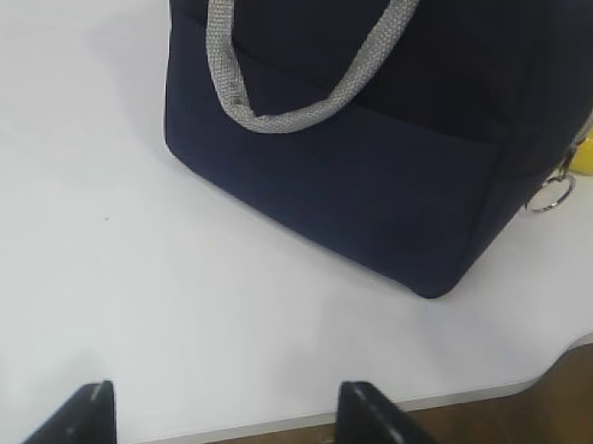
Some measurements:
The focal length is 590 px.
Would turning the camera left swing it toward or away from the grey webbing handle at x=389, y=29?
Away from.
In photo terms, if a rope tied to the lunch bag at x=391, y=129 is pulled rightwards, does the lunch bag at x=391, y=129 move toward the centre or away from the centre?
Away from the centre.
